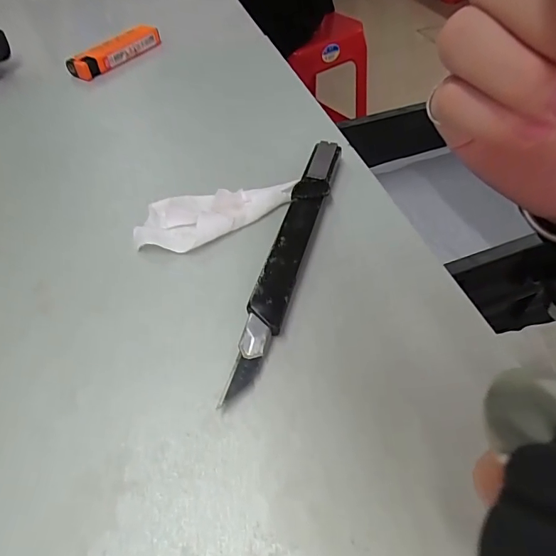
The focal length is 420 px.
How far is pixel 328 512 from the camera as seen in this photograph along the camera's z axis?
0.415ft

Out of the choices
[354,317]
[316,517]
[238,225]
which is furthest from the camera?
[238,225]

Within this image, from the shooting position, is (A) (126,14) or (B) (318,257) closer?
(B) (318,257)

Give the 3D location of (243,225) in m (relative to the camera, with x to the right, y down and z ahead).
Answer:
(-0.017, -0.026, 0.205)

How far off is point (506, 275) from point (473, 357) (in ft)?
1.82

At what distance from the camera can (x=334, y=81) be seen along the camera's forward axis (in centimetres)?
111.5

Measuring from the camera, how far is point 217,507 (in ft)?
0.42

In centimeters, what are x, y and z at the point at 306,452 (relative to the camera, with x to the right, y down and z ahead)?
(0.9, 5.7, 13.8)

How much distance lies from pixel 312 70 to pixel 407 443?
1.07 m

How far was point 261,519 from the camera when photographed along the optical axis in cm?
12.6

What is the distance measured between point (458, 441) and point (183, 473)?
88 mm

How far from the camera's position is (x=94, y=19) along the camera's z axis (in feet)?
1.98

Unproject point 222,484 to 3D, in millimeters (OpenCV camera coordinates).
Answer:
(-17, 65, 132)

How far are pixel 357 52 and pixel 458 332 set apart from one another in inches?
44.84

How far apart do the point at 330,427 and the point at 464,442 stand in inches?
1.67

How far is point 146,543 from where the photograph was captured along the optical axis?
0.400 feet

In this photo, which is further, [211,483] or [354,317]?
[354,317]

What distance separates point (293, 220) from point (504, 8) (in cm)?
10.7

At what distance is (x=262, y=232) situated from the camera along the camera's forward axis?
206 mm

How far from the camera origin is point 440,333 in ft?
0.53

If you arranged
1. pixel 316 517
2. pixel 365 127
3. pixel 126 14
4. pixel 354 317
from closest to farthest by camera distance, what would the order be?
pixel 316 517, pixel 354 317, pixel 126 14, pixel 365 127

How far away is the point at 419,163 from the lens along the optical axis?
2.965 ft

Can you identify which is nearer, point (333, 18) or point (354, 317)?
point (354, 317)
